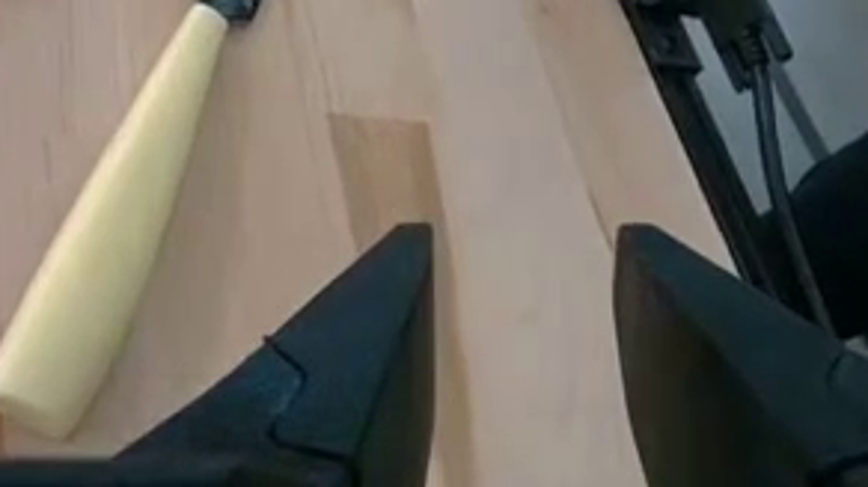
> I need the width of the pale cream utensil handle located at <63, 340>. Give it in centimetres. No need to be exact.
Probably around 2 centimetres.
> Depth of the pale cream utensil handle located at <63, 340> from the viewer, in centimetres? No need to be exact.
Close to 17 centimetres.
